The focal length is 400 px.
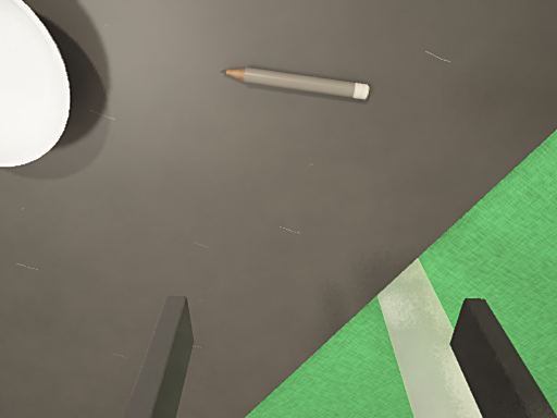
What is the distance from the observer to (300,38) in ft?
0.781

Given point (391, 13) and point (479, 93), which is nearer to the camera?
point (391, 13)

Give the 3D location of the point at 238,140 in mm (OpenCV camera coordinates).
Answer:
(-27, -46, 269)

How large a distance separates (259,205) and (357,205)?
0.072m

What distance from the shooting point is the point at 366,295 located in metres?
0.333

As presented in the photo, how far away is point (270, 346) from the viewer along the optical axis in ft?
1.192

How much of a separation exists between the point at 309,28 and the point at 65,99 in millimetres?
146

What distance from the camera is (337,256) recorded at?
12.36 inches

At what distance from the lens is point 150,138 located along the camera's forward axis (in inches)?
10.60

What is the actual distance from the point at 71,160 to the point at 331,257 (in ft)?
0.664

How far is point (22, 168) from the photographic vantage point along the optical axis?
0.281m

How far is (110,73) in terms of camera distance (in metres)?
0.249

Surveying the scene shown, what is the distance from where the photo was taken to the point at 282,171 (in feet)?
0.917

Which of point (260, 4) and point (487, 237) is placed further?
point (487, 237)

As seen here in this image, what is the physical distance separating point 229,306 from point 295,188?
0.124 metres

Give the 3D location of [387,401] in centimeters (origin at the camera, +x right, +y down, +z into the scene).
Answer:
(41.0, 72.1, 150.0)

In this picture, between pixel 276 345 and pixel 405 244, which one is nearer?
pixel 405 244
